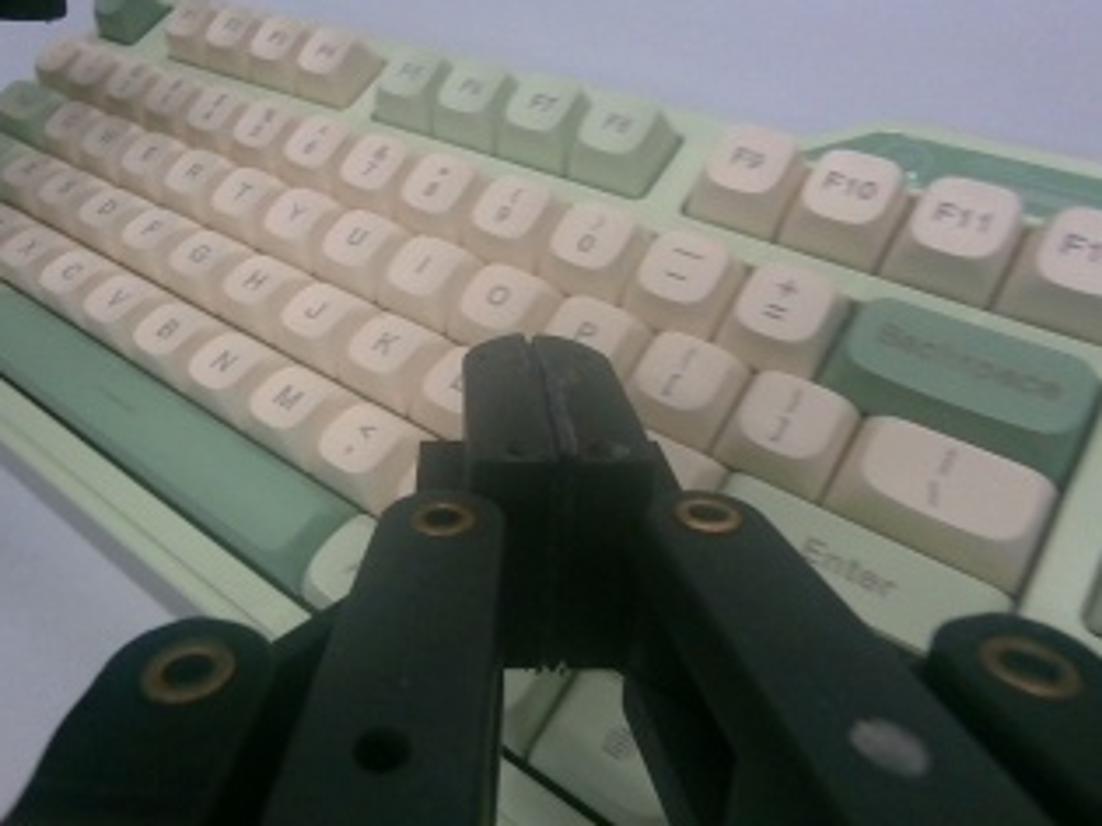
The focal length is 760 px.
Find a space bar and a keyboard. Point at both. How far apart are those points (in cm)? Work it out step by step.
Space bar: at (250, 502), depth ≈ 13.6 cm
Keyboard: at (190, 271), depth ≈ 16.9 cm
Offset across the image ≈ 5.3 cm
Depth offset = 16.9 − 13.6 = 3.3 cm
Distance = √(offset across the image² + depth offset²) = √(5.3² + 3.3²) = 6.2 cm
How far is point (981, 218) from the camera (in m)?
0.125
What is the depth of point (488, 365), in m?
0.101
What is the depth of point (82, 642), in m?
0.159
